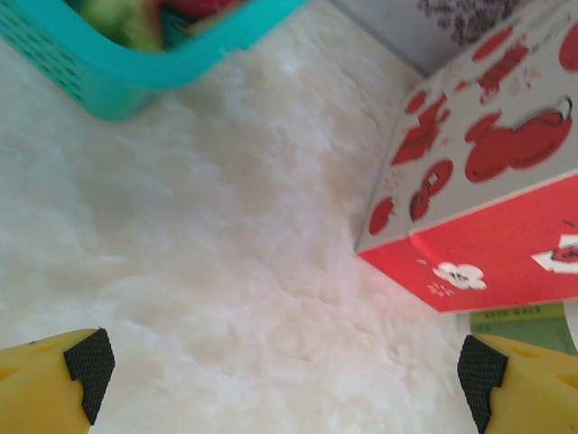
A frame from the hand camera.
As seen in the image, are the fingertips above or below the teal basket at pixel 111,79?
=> below
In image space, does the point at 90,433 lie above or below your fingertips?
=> below
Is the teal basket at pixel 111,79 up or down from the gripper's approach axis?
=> up
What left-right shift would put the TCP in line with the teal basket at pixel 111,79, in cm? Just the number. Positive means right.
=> -6.2
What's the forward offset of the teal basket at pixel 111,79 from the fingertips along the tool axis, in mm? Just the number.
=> 65
